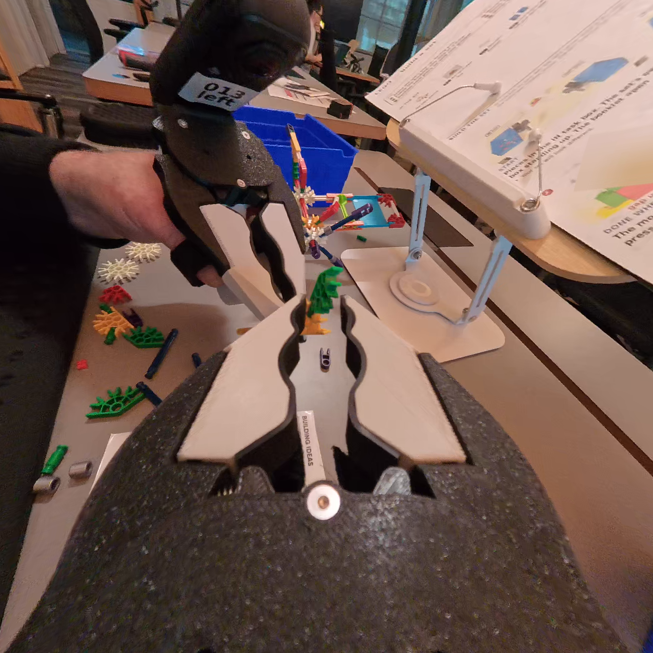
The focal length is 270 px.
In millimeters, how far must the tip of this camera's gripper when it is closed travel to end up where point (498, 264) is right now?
215

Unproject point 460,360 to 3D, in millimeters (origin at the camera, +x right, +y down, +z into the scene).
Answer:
(160, 41, 326)

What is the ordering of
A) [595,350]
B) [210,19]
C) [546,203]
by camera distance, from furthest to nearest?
[595,350], [546,203], [210,19]

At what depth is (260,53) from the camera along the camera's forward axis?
131 millimetres

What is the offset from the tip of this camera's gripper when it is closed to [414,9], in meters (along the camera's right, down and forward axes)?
(0.267, -0.952, 0.683)

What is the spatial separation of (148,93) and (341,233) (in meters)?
0.57

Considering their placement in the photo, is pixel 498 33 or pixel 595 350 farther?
pixel 595 350

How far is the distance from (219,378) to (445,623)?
71 mm

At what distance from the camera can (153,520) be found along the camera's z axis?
0.05m

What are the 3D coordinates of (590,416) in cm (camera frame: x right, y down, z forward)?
(29.6, 10.1, 30.6)

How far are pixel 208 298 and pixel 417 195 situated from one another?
0.953ft

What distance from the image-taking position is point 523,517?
5.3 cm

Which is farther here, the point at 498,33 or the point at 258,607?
the point at 498,33

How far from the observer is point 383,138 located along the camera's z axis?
0.85 metres

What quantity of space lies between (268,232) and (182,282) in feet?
0.62

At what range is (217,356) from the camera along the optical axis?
9.3 cm

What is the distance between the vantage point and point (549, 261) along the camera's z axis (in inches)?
7.58

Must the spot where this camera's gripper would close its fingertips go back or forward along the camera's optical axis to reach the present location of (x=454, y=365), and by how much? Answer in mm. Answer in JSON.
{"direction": "forward", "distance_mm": 167}

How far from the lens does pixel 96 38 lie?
169.6cm

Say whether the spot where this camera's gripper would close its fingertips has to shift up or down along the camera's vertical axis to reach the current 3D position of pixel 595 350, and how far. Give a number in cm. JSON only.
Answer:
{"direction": "down", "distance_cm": 4.9}

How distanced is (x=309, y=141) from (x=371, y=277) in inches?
15.10

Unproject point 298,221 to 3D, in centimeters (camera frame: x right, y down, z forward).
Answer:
(-2.1, -8.0, 20.9)

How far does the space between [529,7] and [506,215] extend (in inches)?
11.46

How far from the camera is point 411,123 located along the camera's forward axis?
0.970ft

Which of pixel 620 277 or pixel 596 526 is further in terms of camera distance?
pixel 596 526

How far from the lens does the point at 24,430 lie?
183 mm

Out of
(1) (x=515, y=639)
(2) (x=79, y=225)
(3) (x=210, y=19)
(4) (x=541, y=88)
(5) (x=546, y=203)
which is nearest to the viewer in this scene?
(1) (x=515, y=639)
